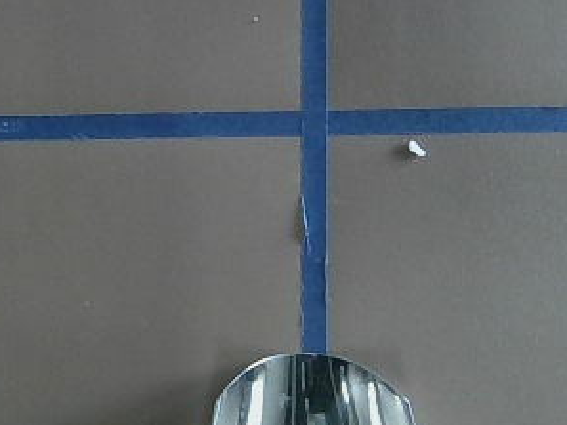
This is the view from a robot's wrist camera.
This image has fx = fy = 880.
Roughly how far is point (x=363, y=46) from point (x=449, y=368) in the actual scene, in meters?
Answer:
Roughly 0.13 m in a straight line.
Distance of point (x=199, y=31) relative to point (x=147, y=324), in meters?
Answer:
I get 0.12 m.
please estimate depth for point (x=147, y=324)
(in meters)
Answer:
It's roughly 0.35 m from the lens.
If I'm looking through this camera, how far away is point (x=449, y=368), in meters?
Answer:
0.35 m or so.
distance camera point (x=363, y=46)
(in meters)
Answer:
Maybe 0.35 m.
